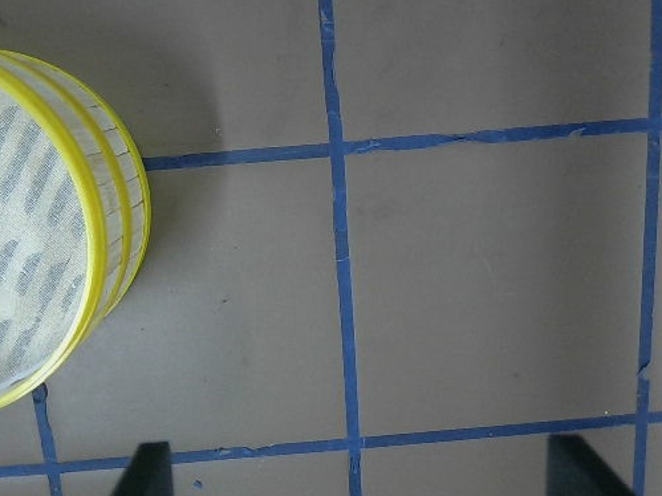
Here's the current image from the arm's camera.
Q1. Estimate how far from the lens the point at (19, 177) is. I need it in centimeters.
A1. around 35.8 cm

Q2. Judge whether the point at (199, 52) lies more than 61 cm away from the camera. True or false?
A2. false

Q3. Which has the lower depth value, the point at (85, 135) or the point at (490, 354)?
A3. the point at (85, 135)

Q4. camera to the point at (194, 8) distance pls
I need it in centimeters.
A4. around 42.2 cm

Q5. Compute the depth of the point at (610, 435) in camera coordinates. I need it in centimeters.
A5. around 51.8 cm

Q6. How much is the distance from the point at (19, 177) to the point at (490, 354) (centimeters)?
A6. around 36.3 cm

